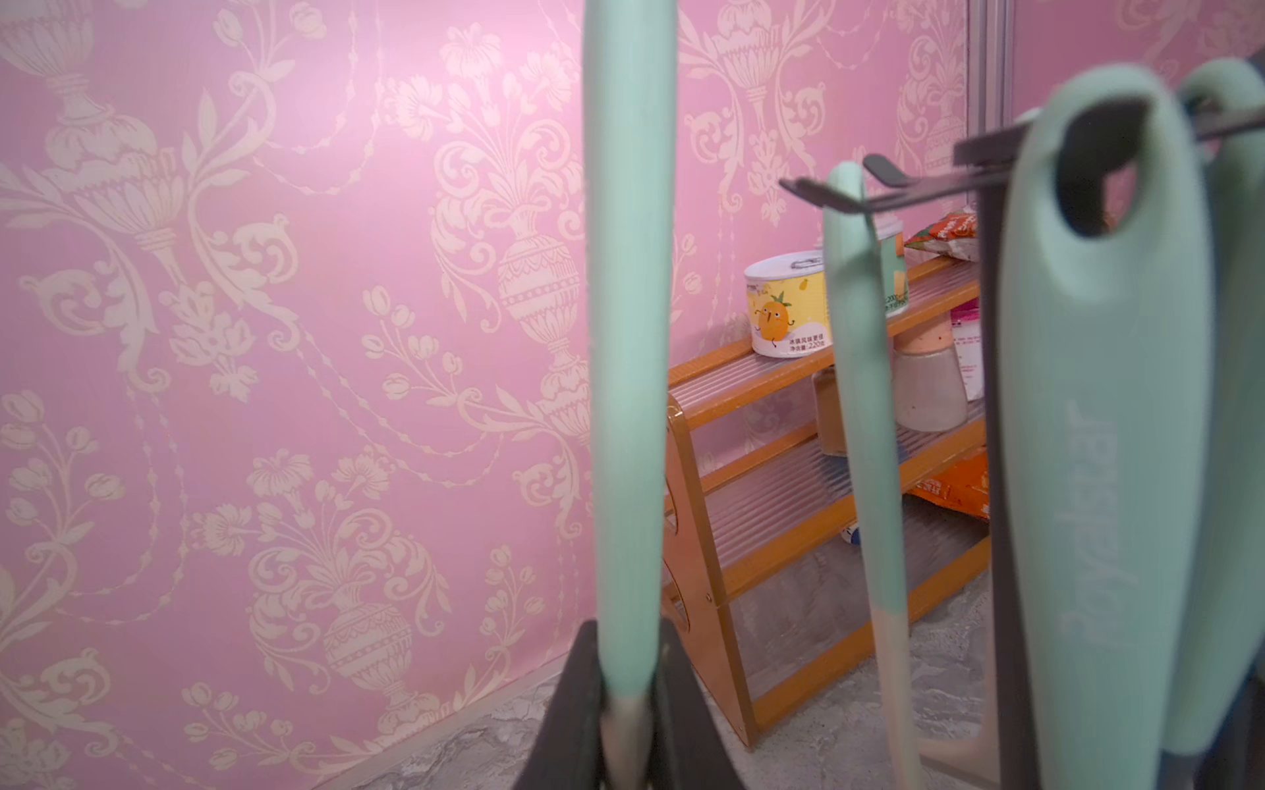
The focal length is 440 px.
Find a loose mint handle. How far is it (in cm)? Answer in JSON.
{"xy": [627, 342], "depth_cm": 5.6}
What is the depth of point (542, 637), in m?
0.528
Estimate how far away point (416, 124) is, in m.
0.382
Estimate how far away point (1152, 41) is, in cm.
43.9
